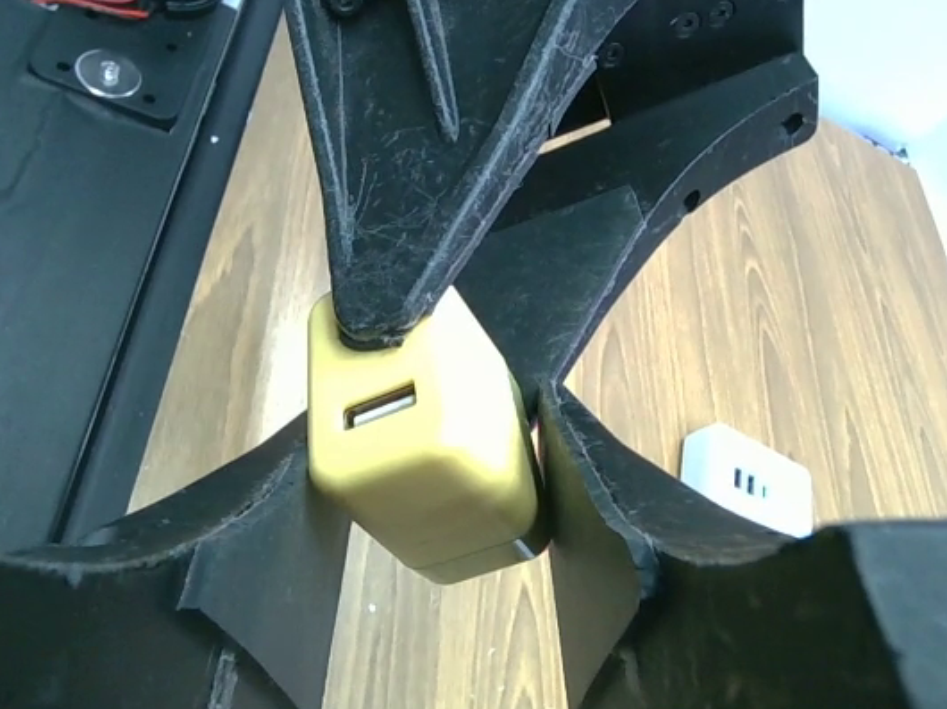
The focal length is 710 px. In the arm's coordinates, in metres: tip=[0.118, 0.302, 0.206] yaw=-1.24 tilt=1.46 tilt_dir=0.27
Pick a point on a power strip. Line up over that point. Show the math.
Power strip: at (745, 477)
Spot straight below the gripper: (448, 399)
Offset right in the picture: about 0.265 m
Offset up in the picture: about 0.071 m, after correcting for the viewing angle (in raw pixels, the point is below the landing spot)
Picture right, in the arm's axes = (cos(yaw), sin(yaw)) = (cos(-1.24), sin(-1.24)) = (0.325, -0.946)
Picture up, in the arm's axes = (-sin(yaw), cos(yaw)) = (0.946, 0.325)
Move = offset right * picture right + offset up * picture up = 0.265 * (0.325, -0.946) + 0.071 * (0.946, 0.325) = (0.153, -0.228) m
Target = tip + move = (0.118, 0.302) + (0.153, -0.228) = (0.271, 0.074) m
Length of the move = sqrt(0.153^2 + (-0.228)^2) = 0.275 m
Lined up to begin with (within 0.02 m)? 0.275 >= 0.02, so no
